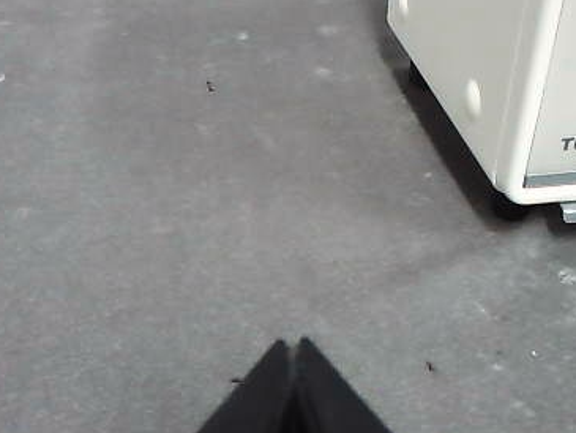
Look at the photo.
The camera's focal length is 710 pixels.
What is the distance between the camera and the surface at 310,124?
Close to 43.3 centimeters.
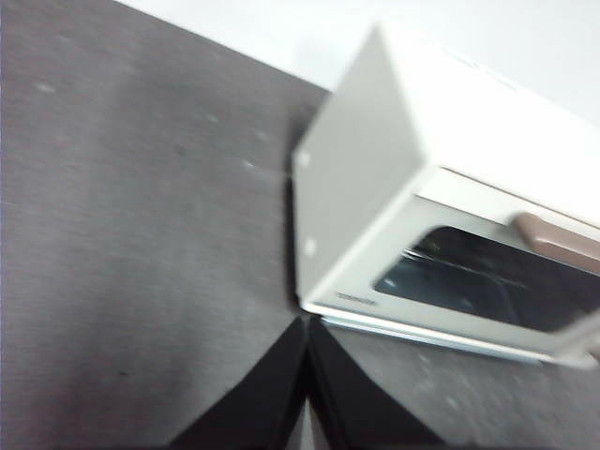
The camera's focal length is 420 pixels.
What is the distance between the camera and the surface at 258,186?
Close to 49.0 centimeters.
